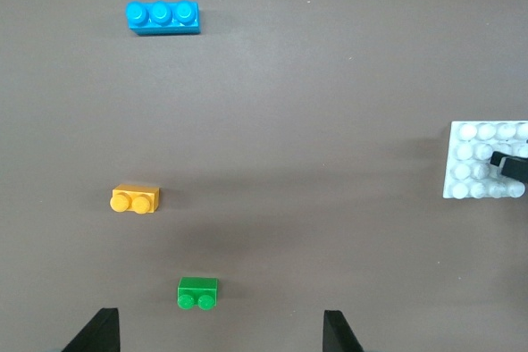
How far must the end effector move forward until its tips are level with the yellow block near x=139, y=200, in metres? 0.349 m ahead.
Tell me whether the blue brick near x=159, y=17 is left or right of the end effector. Left, judging by the image.
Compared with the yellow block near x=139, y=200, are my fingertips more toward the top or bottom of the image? The fingertips are closer to the bottom edge than the yellow block near x=139, y=200.
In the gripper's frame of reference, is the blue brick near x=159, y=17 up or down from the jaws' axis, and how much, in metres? The gripper should go 0.259 m up.
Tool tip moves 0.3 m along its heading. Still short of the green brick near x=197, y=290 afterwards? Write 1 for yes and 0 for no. 1
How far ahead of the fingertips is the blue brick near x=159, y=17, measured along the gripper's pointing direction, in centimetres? About 31.2 cm along the axis.
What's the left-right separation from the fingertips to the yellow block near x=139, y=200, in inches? 5.7 in left or so.
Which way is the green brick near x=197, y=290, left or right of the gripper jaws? Should be left.
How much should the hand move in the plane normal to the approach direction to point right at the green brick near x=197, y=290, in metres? It's 0.066 m left and 0.140 m down.
